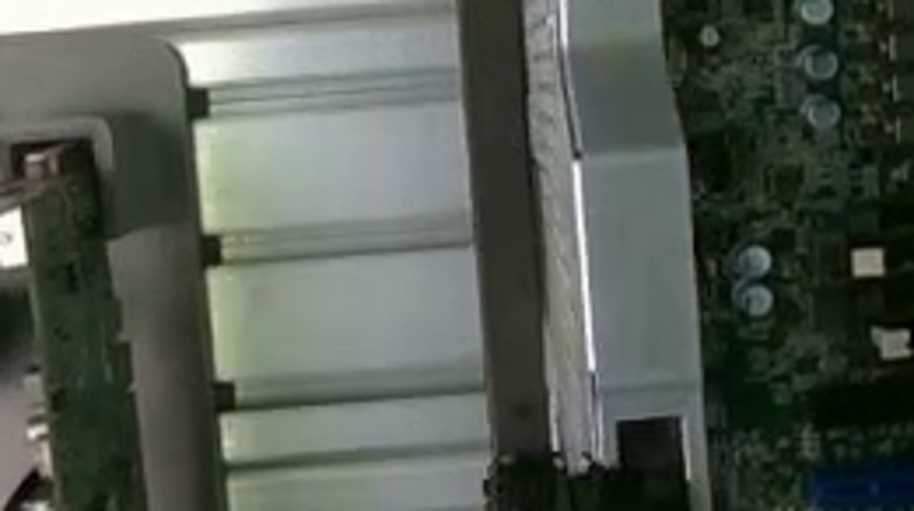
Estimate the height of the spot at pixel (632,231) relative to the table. 6.6 in
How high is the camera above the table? 14.4 in
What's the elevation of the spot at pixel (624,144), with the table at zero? 6.5 in
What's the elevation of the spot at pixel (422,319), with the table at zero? 0.0 in
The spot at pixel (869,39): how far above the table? 0.8 in
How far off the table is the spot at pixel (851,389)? 0.8 in
